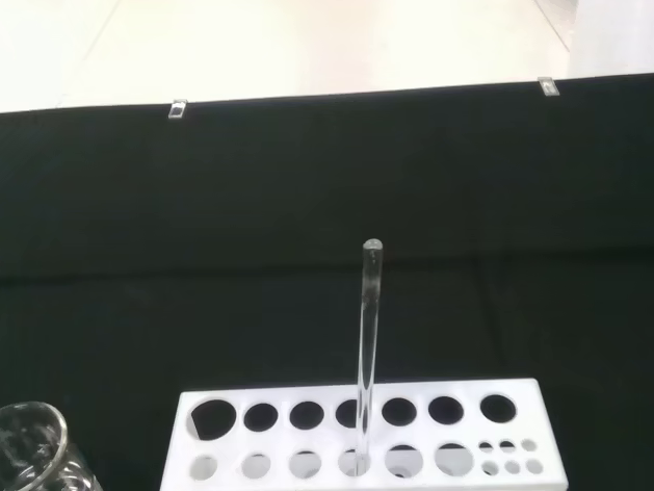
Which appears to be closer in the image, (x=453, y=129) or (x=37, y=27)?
(x=453, y=129)

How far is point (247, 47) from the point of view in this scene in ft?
8.459

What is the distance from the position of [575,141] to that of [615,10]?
872 mm

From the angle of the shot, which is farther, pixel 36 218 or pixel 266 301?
pixel 36 218

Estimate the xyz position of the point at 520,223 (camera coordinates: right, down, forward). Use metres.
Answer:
(0.197, -0.023, 0.646)

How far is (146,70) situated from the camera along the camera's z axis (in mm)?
2466

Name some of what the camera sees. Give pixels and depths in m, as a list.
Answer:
- rod (367, 337): 0.306 m
- rack (383, 437): 0.377 m

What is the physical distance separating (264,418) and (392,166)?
0.408 m

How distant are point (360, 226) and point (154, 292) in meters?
0.215

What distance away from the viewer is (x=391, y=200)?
2.255 feet

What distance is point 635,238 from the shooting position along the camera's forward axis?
62.0 cm

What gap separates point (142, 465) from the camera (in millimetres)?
469

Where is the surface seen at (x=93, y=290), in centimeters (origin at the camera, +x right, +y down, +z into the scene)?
(-22.2, 4.3, 60.9)

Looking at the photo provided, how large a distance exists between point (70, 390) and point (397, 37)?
233.3 cm

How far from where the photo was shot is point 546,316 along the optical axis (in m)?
0.552

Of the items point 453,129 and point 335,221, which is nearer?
point 335,221

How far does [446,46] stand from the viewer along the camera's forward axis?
2518 millimetres

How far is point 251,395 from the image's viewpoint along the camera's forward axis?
0.407 m
